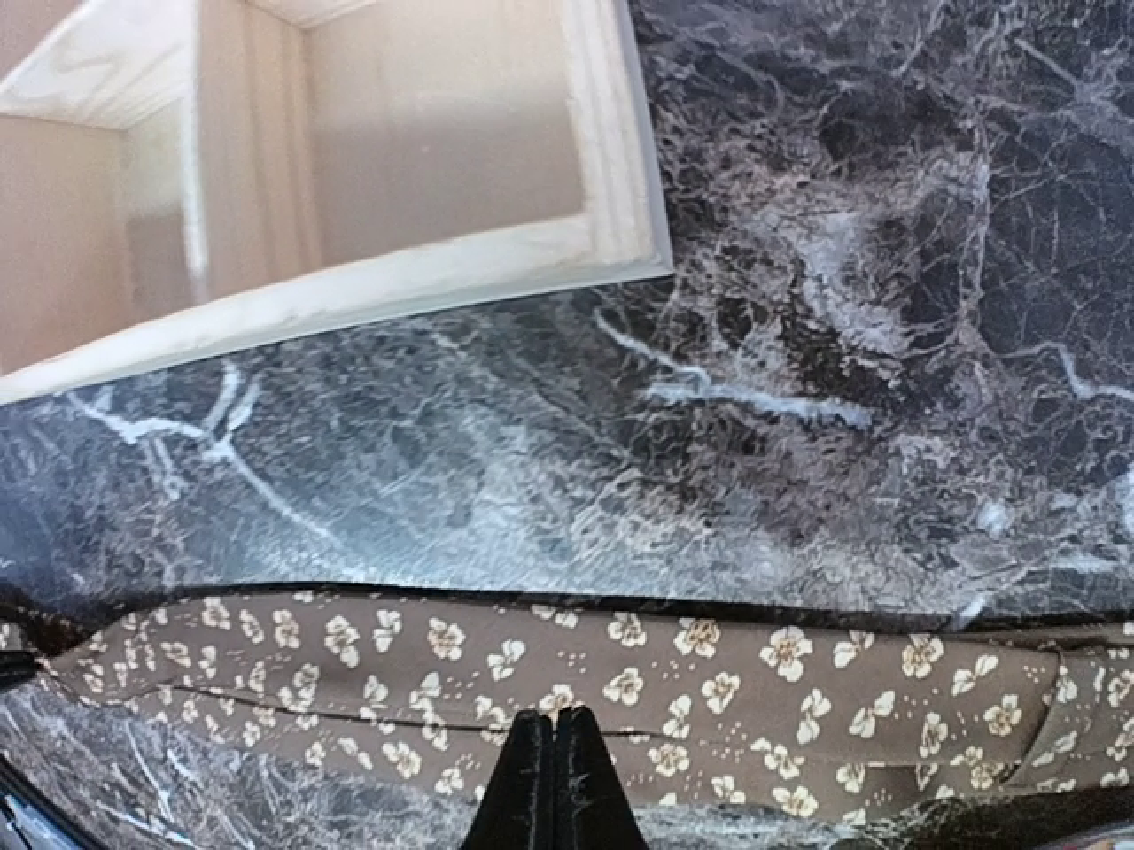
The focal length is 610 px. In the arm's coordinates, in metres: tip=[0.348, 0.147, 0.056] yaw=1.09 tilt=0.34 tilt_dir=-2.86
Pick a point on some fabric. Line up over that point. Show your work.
Fabric: pixel (853, 726)
Going straight down, the gripper lands at: (597, 615)
Error right in the picture ≈ 0.064 m
Error up in the picture ≈ -0.026 m
Picture right, in the arm's axes = (cos(yaw), sin(yaw)) = (cos(1.09), sin(1.09)) = (0.462, 0.887)
Picture up, in the arm's axes = (-sin(yaw), cos(yaw)) = (-0.887, 0.462)
Move = error right × picture right + error up × picture up = 0.064 × (0.462, 0.887) + (-0.026) × (-0.887, 0.462) = (0.053, 0.045) m
Target = tip + move = (0.348, 0.147) + (0.053, 0.045) = (0.401, 0.192) m
Length of the move = √(0.053² + 0.045²) = 0.070 m
Lined up already (within 0.02 m)? 0.070 ≥ 0.02, so no
